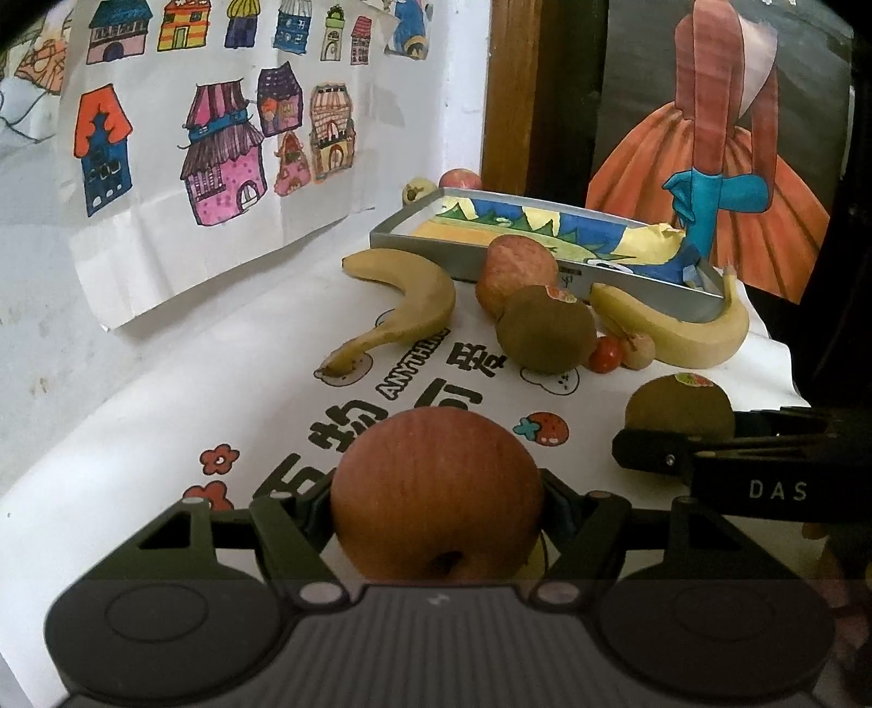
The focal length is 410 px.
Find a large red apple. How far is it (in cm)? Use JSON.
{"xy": [437, 493], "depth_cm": 10.2}
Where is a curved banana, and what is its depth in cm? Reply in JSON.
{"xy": [425, 311], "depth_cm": 26.7}
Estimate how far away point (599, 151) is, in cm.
69.4
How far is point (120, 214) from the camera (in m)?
0.18
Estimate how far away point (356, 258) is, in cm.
35.0
